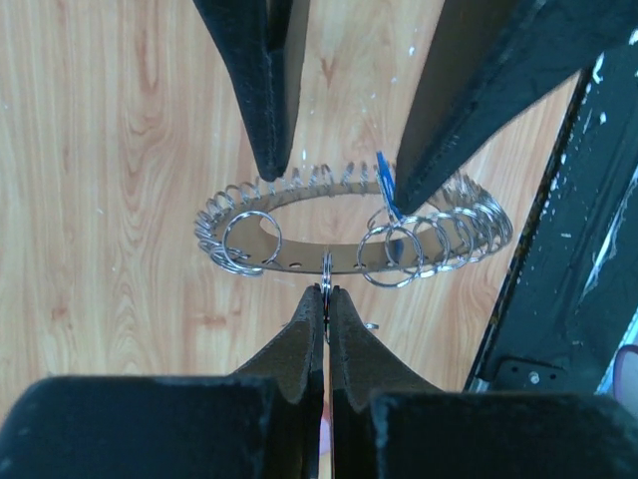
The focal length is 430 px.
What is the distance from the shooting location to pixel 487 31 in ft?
0.204

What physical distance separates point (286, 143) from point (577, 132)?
35.6 cm

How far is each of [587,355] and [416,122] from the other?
0.439m

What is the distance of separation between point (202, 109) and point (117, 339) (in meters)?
0.288

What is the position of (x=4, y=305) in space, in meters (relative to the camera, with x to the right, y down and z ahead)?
(-0.365, 0.077, 0.505)

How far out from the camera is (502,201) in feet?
1.267

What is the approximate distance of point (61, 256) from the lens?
0.470m

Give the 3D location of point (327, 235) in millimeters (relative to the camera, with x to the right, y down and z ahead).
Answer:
(9, -4, 421)

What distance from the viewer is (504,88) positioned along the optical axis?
0.215 feet

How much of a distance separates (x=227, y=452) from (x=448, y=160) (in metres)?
0.071

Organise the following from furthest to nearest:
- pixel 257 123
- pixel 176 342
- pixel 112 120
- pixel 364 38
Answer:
1. pixel 176 342
2. pixel 112 120
3. pixel 364 38
4. pixel 257 123

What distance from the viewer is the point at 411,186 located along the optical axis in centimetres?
9.8

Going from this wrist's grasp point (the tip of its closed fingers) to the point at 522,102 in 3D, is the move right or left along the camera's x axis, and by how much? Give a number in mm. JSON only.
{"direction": "right", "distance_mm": 30}

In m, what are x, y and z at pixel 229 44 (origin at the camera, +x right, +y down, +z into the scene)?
(-0.013, -0.030, 0.066)

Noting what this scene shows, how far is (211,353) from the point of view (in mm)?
491

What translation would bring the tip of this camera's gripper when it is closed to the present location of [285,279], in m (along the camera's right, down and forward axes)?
(-0.037, 0.023, 0.296)

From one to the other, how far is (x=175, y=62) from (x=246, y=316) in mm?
258

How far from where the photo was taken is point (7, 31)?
391 millimetres

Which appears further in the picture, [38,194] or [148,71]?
[38,194]

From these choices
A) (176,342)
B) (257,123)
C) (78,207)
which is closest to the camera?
(257,123)

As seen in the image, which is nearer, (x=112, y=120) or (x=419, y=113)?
(x=419, y=113)

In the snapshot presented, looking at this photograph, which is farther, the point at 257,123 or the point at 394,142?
the point at 394,142

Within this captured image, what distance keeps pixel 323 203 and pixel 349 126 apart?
75mm

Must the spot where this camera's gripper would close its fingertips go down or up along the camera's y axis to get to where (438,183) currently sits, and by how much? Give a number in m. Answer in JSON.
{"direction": "up", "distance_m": 0.031}

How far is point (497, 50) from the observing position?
0.060 m

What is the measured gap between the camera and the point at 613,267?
39.1cm

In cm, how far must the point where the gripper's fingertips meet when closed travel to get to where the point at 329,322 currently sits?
3.8
